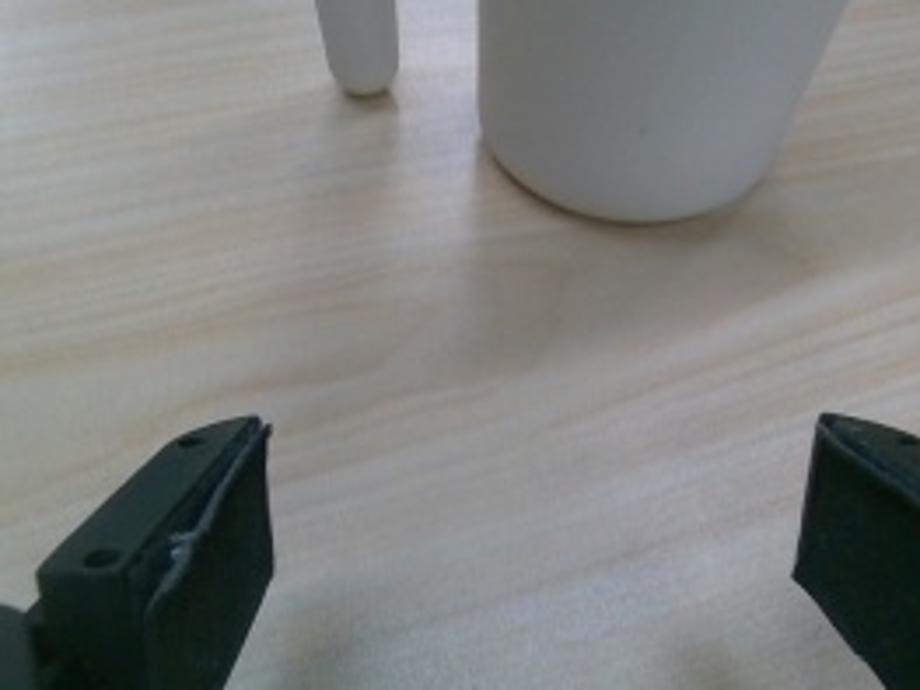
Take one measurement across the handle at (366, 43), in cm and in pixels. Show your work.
Actual size ≈ 1.6 cm
Endpoints: (327, 43), (397, 43)
Size in the image = 397 - 327 = 70 px
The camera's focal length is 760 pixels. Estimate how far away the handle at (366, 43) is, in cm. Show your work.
Distance from the camera = focal length × actual size / size in the image = 760 × 1.6 / 70 = 17.4 cm
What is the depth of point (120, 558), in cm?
6.4
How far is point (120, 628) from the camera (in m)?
0.06
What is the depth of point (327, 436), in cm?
13.9
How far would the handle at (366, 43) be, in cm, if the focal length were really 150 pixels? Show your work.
Distance from the camera = focal length × actual size / size in the image = 150 × 1.6 / 70 = 3.4 cm
